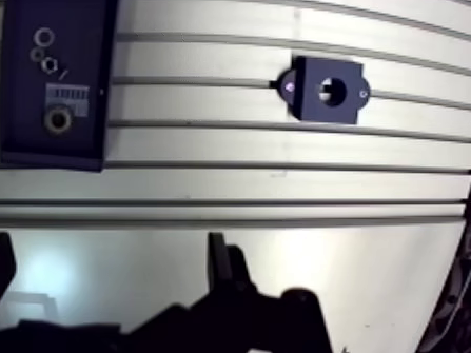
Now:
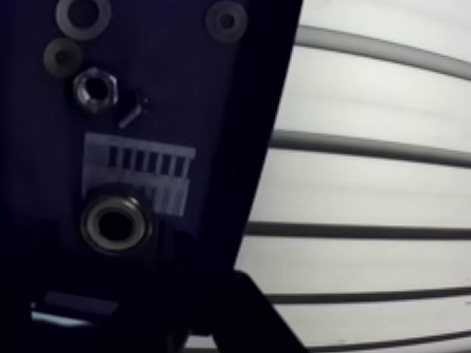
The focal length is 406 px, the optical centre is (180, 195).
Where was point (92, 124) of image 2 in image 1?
[49, 80]
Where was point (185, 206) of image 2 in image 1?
[88, 111]
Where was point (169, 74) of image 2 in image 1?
[76, 57]
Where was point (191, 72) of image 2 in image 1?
[84, 56]
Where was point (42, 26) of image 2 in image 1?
[29, 43]
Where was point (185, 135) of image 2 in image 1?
[84, 81]
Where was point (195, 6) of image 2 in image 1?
[84, 31]
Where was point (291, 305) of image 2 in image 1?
[149, 168]
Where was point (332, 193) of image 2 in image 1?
[154, 103]
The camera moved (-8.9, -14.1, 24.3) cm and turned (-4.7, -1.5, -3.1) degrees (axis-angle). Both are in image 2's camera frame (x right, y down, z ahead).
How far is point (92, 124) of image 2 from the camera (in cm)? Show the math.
In image 1: (49, 80)
Lens distortion: too large to triangulate
Depth by eye ≈ 17.5 cm
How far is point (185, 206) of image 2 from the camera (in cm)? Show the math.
In image 1: (88, 111)
Lens distortion: small
Without the rotation = (88, 111) rotated by (4.7, 1.5, 3.1) degrees = (103, 71)
Disparity in y = 71 - 206 = -135 px
Pixels from centre = 71 - 195 = -124 px
Depth = (focal length * move down - pixels from centre * move ahead) / disparity = (406 * (-14.1) - (-124) * 24.3) / (-135) = (-5724.6 - (-3013.2)) / (-135) = -2711.4 / (-135) = 20.1 cm
